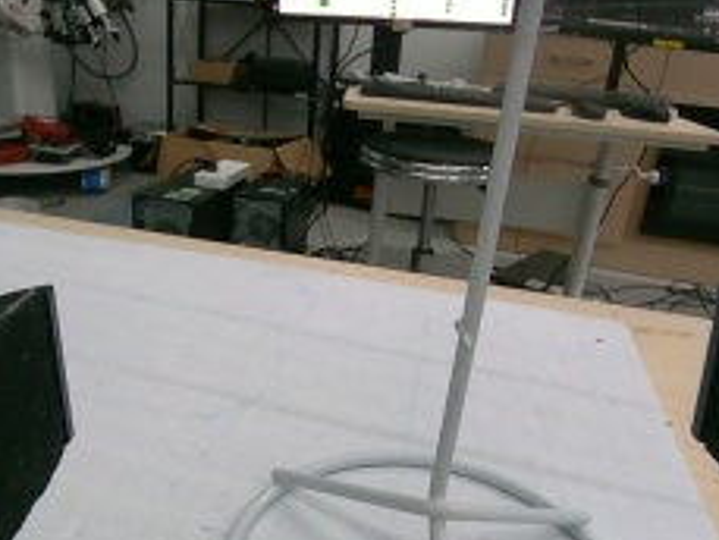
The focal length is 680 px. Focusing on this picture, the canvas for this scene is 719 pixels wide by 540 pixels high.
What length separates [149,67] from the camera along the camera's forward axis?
3.357 m

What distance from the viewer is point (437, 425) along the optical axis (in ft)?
1.031

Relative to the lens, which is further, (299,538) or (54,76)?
(54,76)

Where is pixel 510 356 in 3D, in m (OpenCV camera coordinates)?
(0.084, 0.049, 0.389)

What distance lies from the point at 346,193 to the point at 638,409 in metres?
2.713

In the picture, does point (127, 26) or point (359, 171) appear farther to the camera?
point (127, 26)

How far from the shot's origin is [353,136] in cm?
296.0

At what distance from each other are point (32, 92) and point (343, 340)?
2972 millimetres

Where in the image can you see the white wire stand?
[444,507]

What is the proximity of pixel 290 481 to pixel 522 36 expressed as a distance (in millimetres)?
172

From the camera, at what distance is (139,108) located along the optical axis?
134.45 inches

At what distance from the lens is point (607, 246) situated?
2.597 m

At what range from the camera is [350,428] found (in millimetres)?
304

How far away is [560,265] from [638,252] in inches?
15.27

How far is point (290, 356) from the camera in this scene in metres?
0.360

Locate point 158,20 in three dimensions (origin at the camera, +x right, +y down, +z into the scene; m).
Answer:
(-0.986, -1.221, 3.292)

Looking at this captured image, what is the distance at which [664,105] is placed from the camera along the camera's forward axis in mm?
1697

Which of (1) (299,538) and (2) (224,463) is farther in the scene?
(2) (224,463)
